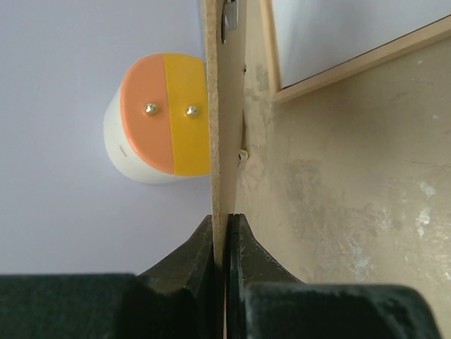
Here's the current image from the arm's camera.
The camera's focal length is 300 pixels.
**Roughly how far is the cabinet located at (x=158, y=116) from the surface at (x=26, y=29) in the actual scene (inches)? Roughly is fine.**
My estimate is 13 in.

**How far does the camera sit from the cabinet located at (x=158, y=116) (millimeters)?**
Depth: 526 mm.

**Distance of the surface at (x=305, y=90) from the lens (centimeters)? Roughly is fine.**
It's roughly 50 cm from the lens.

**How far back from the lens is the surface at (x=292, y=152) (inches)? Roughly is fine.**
Roughly 21 in.

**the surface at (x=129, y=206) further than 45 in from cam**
no

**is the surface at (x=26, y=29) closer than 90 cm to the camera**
yes

